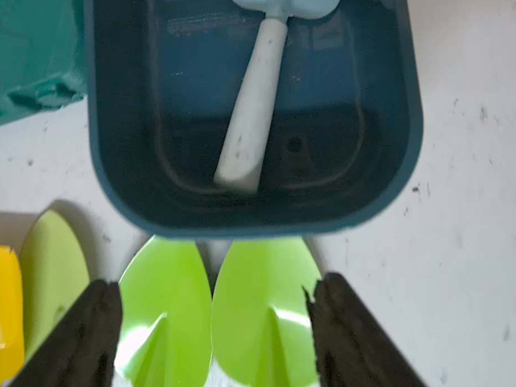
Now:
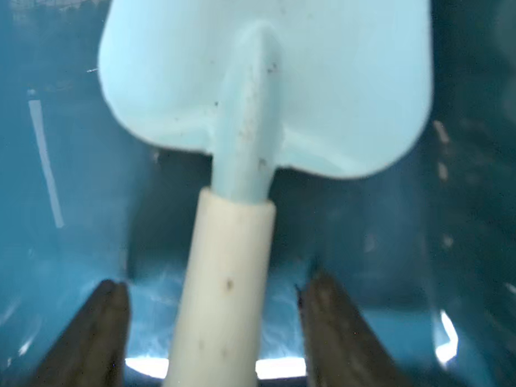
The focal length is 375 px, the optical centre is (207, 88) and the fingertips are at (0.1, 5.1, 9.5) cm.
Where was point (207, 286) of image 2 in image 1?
[262, 42]
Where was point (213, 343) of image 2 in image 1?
[263, 58]
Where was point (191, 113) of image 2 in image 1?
out of view
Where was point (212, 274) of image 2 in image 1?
[264, 39]
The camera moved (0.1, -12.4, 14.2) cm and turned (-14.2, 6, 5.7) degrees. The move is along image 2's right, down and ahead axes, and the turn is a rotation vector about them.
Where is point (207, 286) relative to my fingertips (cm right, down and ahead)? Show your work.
Same point in image 1: (262, 42)
Lens distortion: small
With the camera's turn undone = (262, 42) rotated by (14.2, -6, -5.7) degrees = (215, -60)
Disparity in y = -60 - 286 = -346 px
Pixels from centre = -60 - 88 = -148 px
Depth = (focal length * move down - pixels from centre * move ahead) / disparity = (375 * (-12.4) - (-148) * 14.2) / (-346) = (-4650 - (-2101.6)) / (-346) = -2548.4 / (-346) = 7.4 cm
Right of the camera ~ 0.0 cm
Down from the camera ~ 3.6 cm
From the fingertips = (right, down, depth) - fingertips = (0.0, 3.6, 7.4) - (0.1, 5.1, 9.5) = (-0.1, -1.5, -2.1) cm
Between the fingers? no
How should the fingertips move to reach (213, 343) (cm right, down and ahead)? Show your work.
Same point in image 1: (263, 58)
Lens distortion: small
With the camera's turn undone = (263, 58) rotated by (14.2, -6, -5.7) degrees = (217, -42)
Disparity in y = -42 - 343 = -385 px
Pixels from centre = -42 - 88 = -130 px
Depth = (focal length * move down - pixels from centre * move ahead) / disparity = (375 * (-12.4) - (-130) * 14.2) / (-385) = (-4650 - (-1846)) / (-385) = -2804 / (-385) = 7.3 cm
Right of the camera ~ 0.1 cm
Down from the camera ~ 4.6 cm
From the fingertips = (right, down, depth) - fingertips = (0.1, 4.6, 7.3) - (0.1, 5.1, 9.5) = (0.0, -0.5, -2.2) cm
Between the fingers? maybe
